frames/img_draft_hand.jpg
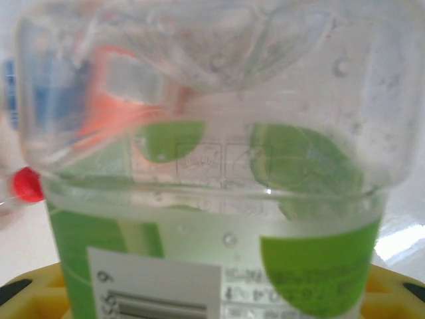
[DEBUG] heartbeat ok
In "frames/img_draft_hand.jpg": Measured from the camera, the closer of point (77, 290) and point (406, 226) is point (77, 290).
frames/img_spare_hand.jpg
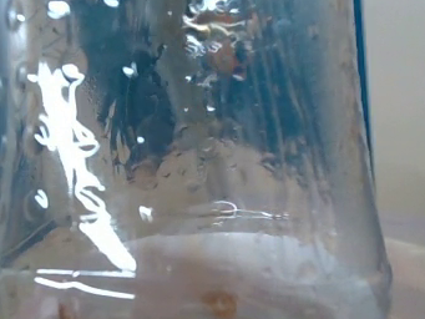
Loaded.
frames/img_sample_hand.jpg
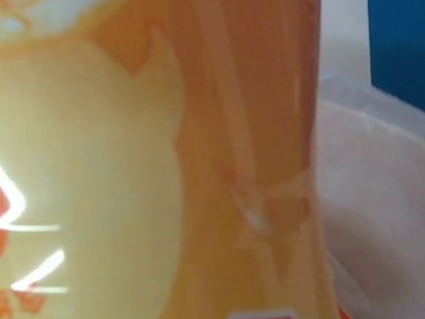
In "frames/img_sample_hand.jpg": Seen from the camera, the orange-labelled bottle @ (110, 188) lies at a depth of 2.1 in.
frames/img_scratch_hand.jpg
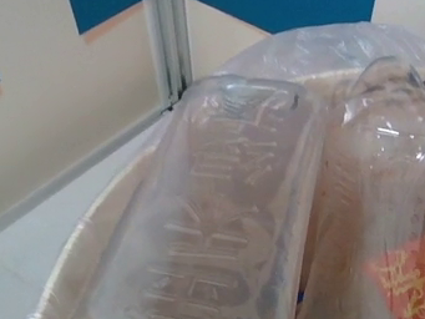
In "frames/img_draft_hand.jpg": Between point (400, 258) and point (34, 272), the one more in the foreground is point (34, 272).
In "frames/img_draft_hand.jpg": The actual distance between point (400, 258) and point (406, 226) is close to 0.9 in.
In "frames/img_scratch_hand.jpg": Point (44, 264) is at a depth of 20.2 in.
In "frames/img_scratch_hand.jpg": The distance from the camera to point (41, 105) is 22.9 in.
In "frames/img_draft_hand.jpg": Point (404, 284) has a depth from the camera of 2.5 in.
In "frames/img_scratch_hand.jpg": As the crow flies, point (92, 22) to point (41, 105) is 4.5 in.
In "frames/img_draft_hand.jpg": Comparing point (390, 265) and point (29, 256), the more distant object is point (29, 256).
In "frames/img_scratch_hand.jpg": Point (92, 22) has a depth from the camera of 22.9 in.
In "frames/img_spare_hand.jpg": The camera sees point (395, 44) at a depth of 15.3 in.
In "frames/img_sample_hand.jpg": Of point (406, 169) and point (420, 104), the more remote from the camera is point (420, 104).
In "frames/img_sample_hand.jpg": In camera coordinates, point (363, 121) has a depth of 6.6 in.
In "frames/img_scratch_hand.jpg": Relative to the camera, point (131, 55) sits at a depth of 25.7 in.
